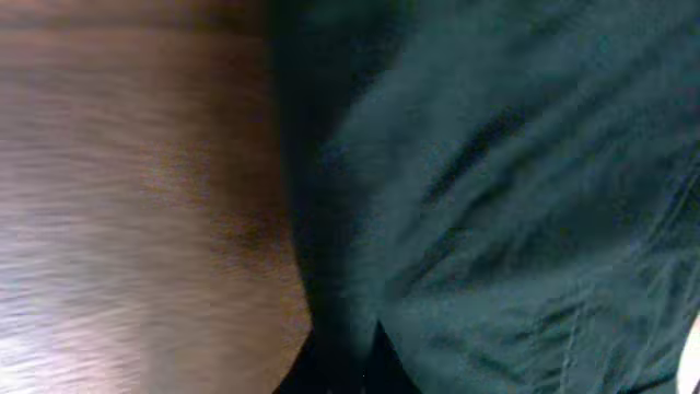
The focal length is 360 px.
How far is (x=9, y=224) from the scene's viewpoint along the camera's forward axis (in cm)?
7.2

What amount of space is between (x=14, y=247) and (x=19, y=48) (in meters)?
0.040

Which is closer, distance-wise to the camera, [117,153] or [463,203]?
[117,153]

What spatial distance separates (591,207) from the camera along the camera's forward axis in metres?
0.165

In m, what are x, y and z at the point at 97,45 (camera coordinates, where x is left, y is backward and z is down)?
(0.050, -0.069, -0.030)

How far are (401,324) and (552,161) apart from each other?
0.290 feet

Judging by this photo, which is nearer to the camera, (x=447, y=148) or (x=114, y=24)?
(x=114, y=24)

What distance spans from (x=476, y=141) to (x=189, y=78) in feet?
0.290

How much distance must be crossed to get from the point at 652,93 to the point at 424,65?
0.123 metres

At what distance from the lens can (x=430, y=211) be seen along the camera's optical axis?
120 mm

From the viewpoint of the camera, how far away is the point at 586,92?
13.6 centimetres

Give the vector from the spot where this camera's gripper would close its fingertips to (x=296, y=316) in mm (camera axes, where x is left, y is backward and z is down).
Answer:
(17, -18, 4)

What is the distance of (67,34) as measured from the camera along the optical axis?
66 mm

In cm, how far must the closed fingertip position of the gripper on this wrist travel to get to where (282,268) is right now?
2.5

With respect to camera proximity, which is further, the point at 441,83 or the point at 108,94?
the point at 441,83

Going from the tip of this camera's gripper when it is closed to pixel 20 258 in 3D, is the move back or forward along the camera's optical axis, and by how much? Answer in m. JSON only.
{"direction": "back", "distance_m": 0.021}

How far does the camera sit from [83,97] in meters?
0.071

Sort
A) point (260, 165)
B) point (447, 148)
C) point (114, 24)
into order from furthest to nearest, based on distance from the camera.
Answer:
point (447, 148) > point (260, 165) > point (114, 24)

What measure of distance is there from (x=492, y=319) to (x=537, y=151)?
7.5cm

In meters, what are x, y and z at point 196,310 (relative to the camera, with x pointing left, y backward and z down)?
(0.043, -0.099, 0.031)

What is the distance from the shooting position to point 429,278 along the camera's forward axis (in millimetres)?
130

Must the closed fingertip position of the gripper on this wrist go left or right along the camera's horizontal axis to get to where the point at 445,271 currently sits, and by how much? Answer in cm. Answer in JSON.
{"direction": "right", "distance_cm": 3.6}

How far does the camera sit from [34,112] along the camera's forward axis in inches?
2.69

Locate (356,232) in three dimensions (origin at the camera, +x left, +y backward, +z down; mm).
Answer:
(-1, -106, 10)

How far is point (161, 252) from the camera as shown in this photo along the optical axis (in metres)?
0.088

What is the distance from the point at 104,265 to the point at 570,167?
16.7cm

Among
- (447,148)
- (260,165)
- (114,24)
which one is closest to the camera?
(114,24)
